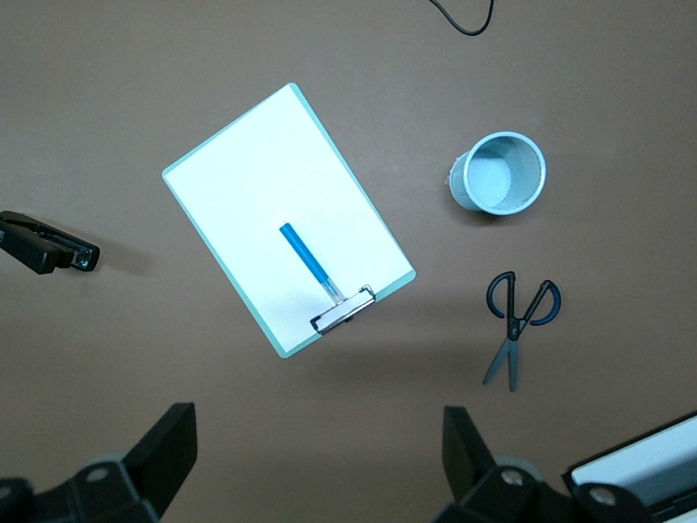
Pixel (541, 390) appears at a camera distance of 0.572 m.
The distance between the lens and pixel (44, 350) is 0.612 m.
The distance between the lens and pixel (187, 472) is 0.140 m.
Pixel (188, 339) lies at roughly 0.597 m from the camera.
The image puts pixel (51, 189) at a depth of 0.589 m.
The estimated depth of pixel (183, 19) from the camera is 0.558 m.
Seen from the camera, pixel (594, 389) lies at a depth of 0.567 m.
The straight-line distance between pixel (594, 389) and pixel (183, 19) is 0.745 m.
